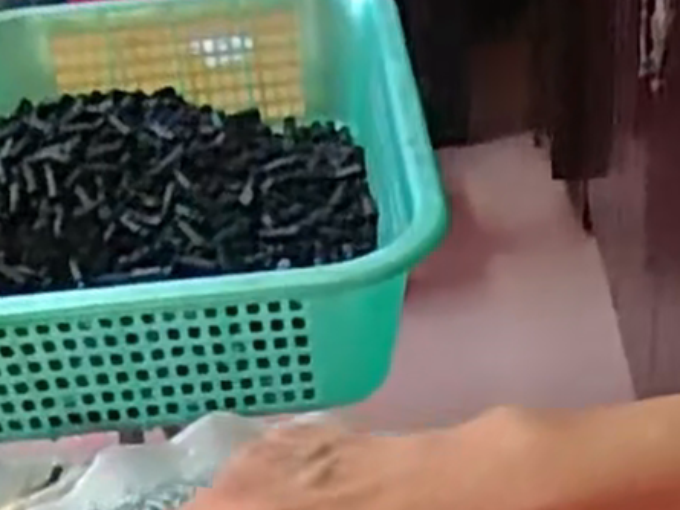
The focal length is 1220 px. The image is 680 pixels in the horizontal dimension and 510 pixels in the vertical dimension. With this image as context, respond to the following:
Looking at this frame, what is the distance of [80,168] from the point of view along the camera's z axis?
28.57 inches

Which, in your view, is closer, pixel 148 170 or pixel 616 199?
pixel 148 170

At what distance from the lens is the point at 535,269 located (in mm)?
1798

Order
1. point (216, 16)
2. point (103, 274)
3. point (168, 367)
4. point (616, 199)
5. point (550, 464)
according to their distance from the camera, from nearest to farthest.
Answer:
point (550, 464)
point (168, 367)
point (103, 274)
point (216, 16)
point (616, 199)

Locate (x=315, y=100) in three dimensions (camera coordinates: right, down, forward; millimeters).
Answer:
(-17, -109, 864)

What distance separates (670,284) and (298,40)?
2.341ft

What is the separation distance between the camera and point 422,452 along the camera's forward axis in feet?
1.256

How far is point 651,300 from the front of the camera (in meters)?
1.413

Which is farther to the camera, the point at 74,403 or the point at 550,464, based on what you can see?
the point at 74,403

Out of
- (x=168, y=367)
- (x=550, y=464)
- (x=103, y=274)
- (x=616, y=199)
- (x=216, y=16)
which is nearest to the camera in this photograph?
(x=550, y=464)

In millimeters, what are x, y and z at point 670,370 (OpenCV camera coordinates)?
(398, 139, 1453)

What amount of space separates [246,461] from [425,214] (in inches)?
7.98

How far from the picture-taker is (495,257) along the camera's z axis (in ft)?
5.905

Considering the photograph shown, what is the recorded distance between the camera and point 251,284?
52.0cm

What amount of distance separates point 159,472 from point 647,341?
101.0 cm

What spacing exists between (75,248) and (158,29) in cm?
22.5

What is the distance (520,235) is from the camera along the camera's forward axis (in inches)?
72.34

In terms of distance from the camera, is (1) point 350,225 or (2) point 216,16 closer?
(1) point 350,225

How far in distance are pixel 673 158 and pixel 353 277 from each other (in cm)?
84.0

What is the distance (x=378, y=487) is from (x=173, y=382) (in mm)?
224

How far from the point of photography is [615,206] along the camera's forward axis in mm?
1641

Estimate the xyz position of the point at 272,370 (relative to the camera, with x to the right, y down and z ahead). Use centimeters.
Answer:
(-3.1, 5.4, 57.2)

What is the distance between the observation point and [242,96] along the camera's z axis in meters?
0.866
